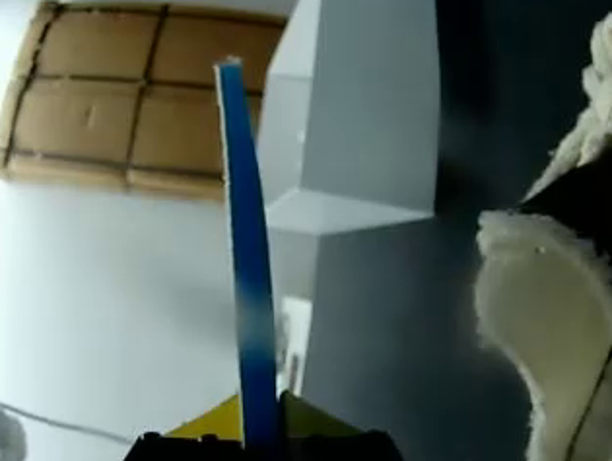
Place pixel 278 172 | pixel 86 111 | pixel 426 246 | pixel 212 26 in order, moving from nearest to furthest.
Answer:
pixel 426 246
pixel 278 172
pixel 86 111
pixel 212 26

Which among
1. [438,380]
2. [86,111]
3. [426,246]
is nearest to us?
[438,380]

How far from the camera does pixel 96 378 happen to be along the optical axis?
1.38 m

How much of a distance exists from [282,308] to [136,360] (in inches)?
23.67

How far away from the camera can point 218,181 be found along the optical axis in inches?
56.88

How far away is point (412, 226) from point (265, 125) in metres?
0.39

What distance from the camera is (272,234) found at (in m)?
1.59

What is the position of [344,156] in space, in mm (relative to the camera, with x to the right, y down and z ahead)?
(36, -68, 374)

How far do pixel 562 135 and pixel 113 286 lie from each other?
1.53 metres

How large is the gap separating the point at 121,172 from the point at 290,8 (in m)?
1.05

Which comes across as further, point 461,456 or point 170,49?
point 170,49

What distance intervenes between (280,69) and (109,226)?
3.480 feet

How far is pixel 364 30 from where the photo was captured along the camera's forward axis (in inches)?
15.31

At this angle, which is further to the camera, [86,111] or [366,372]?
[86,111]

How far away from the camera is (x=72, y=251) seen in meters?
1.41

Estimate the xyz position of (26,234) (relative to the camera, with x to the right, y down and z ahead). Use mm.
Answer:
(-1106, 4, 1367)

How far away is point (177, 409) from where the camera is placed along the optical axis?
1.45m

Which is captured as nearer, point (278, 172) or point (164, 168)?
point (278, 172)

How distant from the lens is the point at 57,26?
1372 millimetres

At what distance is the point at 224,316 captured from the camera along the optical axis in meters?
1.53

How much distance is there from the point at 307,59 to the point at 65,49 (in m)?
1.31

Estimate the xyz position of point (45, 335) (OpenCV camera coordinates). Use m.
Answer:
(-1.017, 0.408, 1.349)

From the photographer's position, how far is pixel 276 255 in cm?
158.8
